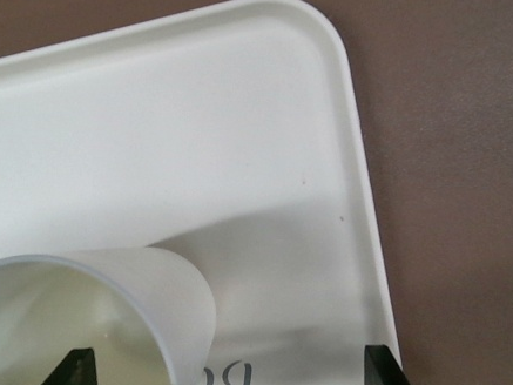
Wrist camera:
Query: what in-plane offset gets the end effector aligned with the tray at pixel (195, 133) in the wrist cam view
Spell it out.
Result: two centimetres left / eight centimetres up
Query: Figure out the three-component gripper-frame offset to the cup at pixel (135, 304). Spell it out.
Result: two centimetres left / three centimetres up / four centimetres back
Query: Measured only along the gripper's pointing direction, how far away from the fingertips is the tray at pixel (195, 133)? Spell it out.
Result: four centimetres
